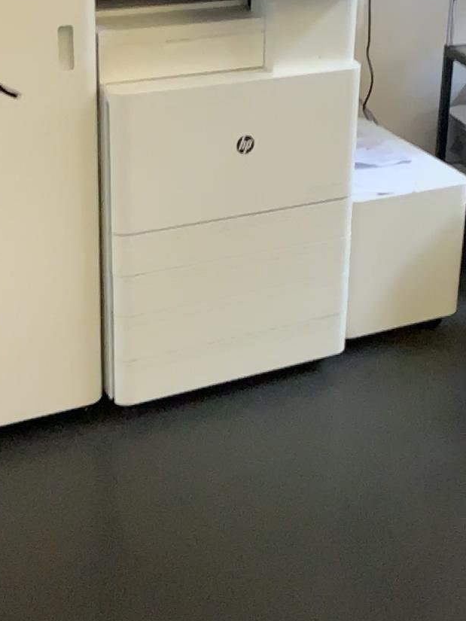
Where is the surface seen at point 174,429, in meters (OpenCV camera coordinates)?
(-0.12, 0.25, 2.66)

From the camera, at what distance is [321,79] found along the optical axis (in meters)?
2.54

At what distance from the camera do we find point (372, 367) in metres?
2.91

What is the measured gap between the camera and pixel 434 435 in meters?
2.67

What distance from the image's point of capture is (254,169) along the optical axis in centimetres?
255

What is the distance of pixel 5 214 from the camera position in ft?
7.79

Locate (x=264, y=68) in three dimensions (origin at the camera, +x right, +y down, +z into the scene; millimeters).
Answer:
(65, -505, 2484)

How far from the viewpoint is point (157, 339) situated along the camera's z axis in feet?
8.62

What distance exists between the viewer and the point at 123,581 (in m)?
2.23

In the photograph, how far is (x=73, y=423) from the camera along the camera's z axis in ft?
8.75

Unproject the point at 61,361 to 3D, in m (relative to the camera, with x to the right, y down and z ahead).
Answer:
(-0.36, 0.11, 2.61)

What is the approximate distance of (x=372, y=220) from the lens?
280cm
